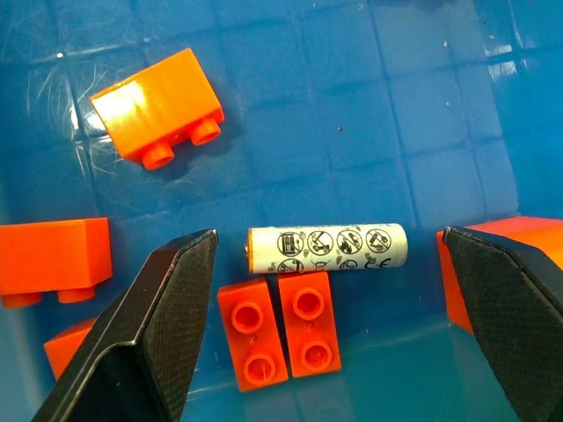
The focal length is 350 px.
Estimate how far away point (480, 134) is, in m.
0.13
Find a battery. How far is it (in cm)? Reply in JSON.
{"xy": [311, 248], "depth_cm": 11.1}
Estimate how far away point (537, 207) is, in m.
0.13
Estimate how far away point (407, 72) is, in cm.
12.5
